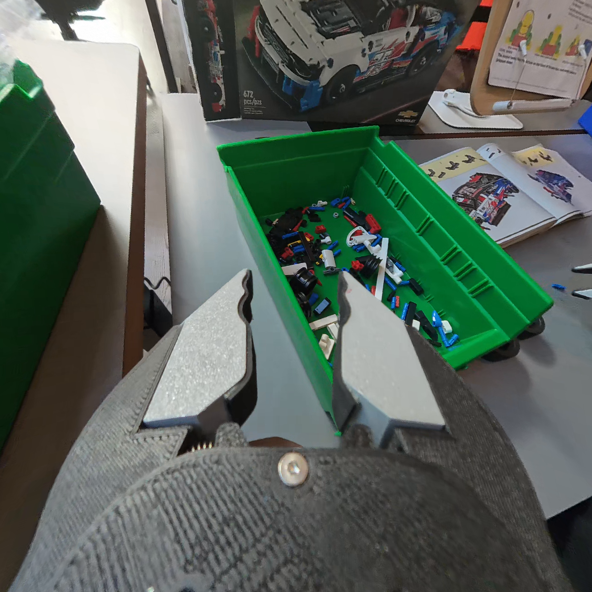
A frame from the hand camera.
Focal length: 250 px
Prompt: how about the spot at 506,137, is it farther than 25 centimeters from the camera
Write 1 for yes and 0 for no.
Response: 1

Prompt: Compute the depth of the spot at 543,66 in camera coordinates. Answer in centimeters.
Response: 47.7 centimeters

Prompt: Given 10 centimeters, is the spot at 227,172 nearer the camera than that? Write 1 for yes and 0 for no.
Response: 0

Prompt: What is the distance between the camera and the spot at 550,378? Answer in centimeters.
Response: 29.1 centimeters

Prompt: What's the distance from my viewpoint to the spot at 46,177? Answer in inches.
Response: 6.6 inches

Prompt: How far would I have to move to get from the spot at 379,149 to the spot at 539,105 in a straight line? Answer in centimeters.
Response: 46.0 centimeters

